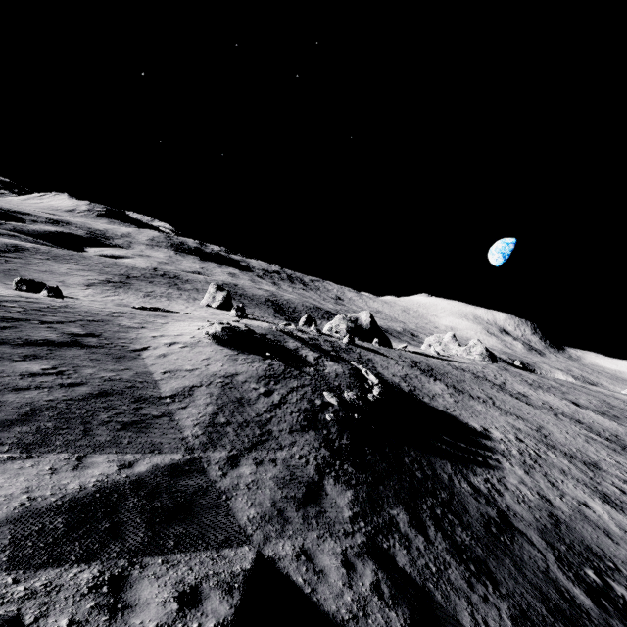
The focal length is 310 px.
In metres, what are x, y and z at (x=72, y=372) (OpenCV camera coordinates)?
(-8.82, 2.16, 11.45)

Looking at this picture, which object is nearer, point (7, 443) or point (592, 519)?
point (7, 443)

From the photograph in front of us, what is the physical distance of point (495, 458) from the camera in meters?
20.7

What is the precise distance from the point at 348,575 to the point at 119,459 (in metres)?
6.24

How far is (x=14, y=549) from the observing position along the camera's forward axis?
4469 mm

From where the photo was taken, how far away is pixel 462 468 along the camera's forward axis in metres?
17.5

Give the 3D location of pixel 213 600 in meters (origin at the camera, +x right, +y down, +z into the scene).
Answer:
(-1.52, 4.33, 4.73)

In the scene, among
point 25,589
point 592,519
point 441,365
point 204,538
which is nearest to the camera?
point 25,589

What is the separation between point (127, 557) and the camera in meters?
5.21

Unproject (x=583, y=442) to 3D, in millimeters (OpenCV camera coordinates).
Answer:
(26958, 12867, 31312)

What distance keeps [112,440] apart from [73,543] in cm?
425

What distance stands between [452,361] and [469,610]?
64.8 meters

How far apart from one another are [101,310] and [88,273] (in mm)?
47365

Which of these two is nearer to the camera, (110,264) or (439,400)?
(439,400)

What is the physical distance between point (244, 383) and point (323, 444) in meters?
5.08

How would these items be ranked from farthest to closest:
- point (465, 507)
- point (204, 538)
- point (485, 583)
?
point (465, 507) > point (485, 583) > point (204, 538)

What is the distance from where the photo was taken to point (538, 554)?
11.9m

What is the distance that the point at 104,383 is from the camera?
1148 centimetres

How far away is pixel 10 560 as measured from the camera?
4293 mm

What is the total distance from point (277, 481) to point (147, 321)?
17.0 metres

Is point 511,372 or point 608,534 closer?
point 608,534

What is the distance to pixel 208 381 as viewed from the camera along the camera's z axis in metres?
14.8

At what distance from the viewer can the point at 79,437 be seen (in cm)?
838
